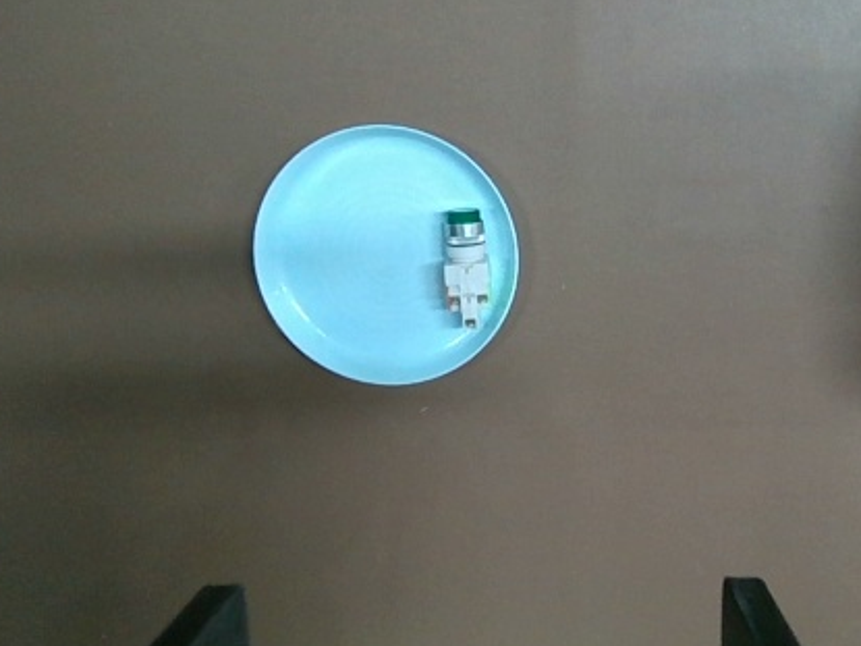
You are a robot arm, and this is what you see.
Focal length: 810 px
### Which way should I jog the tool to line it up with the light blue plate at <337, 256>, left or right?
left

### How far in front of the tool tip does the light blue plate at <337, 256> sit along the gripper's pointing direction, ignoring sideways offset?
16.3 inches

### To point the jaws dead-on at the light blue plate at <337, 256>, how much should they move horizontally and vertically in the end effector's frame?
5.3 inches to the left / 2.1 inches up

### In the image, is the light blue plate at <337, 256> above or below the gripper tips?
above

